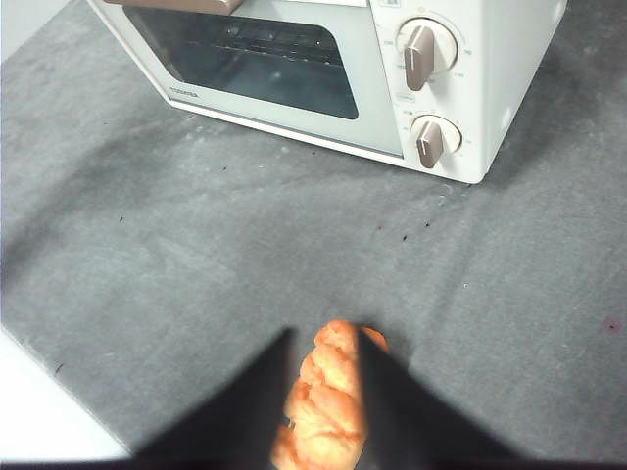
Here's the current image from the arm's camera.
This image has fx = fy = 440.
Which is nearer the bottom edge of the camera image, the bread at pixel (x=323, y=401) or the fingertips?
The bread at pixel (x=323, y=401).
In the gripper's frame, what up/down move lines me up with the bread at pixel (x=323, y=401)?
Down: 5in.
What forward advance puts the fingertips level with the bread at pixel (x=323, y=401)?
5in.
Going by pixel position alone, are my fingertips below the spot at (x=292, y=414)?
No.
